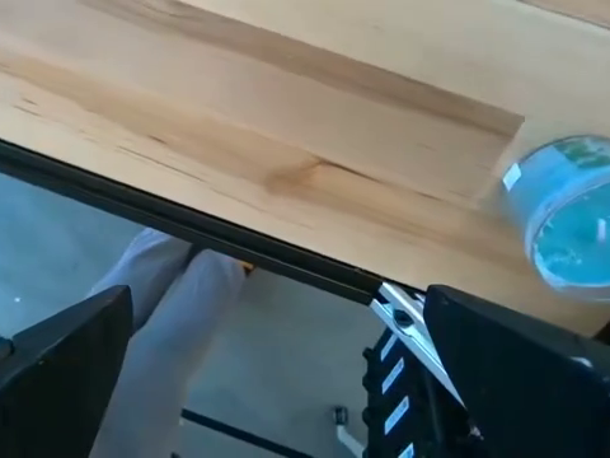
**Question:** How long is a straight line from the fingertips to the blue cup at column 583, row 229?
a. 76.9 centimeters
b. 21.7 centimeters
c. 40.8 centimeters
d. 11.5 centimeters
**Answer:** d

